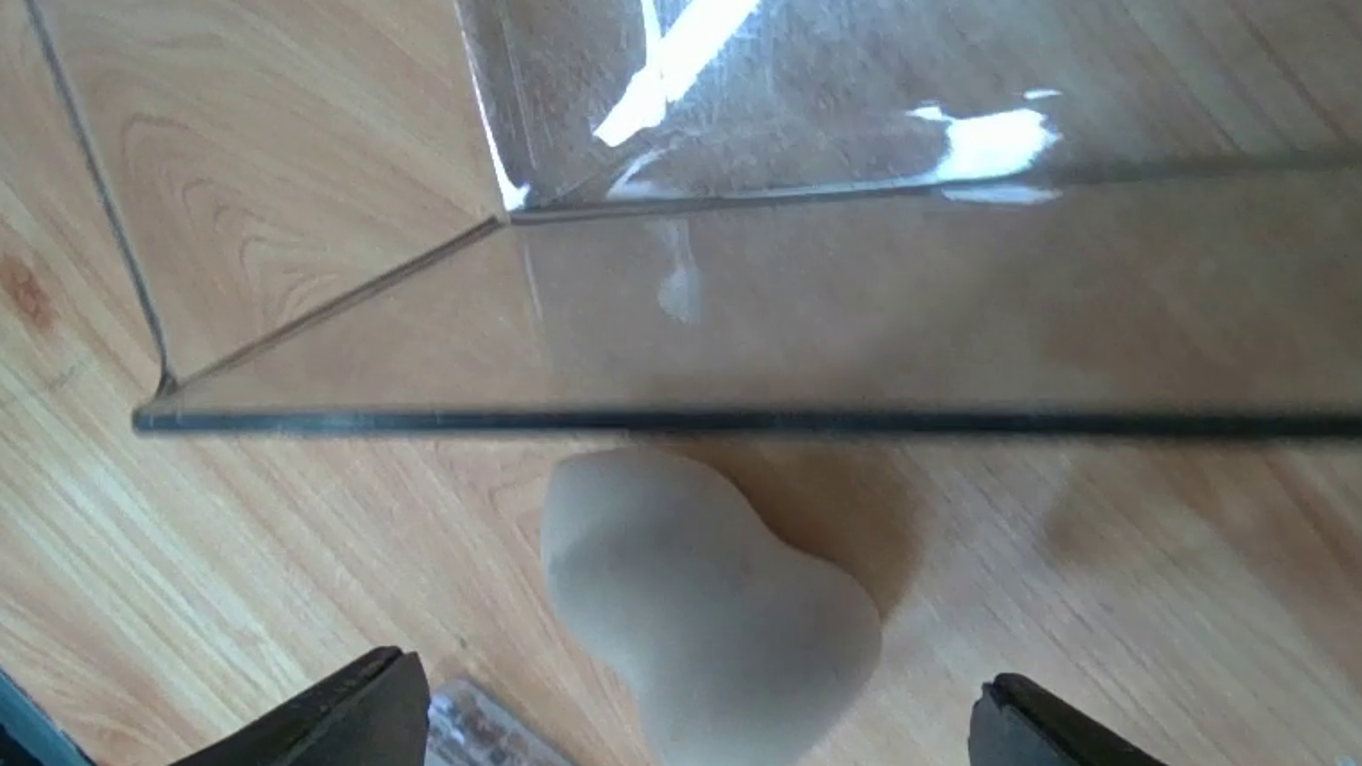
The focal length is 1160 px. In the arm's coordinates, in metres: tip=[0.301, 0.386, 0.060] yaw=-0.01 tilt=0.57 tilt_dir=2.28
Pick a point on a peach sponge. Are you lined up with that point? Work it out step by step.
Peach sponge: pixel (713, 609)
Where the gripper would land: (727, 643)
Gap right in the image ≈ -0.003 m
Gap up in the image ≈ 0.003 m
Image right, in the arm's axes = (cos(yaw), sin(yaw)) = (cos(-0.01), sin(-0.01)) = (1.000, -0.010)
Image up, in the arm's axes = (-sin(yaw), cos(yaw)) = (0.010, 1.000)
Move = gap right · image right + gap up · image up = -0.003 · (1.000, -0.010) + 0.003 · (0.010, 1.000) = (-0.003, 0.003) m
Target = tip + move = (0.301, 0.386) + (-0.003, 0.003) = (0.298, 0.389) m
Length of the move = √((-0.003)² + 0.003²) = 0.004 m
Lined up (within 0.02 m)? 0.004 < 0.02, so yes
